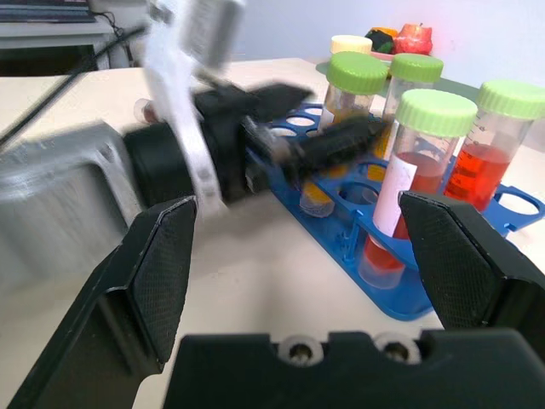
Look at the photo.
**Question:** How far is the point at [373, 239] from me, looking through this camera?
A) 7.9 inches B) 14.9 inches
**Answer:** A

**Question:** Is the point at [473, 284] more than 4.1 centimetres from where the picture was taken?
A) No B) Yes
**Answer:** B

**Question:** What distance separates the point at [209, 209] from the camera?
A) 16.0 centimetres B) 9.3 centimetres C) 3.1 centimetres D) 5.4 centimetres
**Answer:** A

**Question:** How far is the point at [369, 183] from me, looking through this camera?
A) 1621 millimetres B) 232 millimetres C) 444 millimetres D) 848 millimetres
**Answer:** B

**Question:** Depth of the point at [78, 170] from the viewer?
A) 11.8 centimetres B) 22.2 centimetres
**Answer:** A

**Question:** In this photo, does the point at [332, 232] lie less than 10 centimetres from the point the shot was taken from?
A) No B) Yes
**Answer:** A

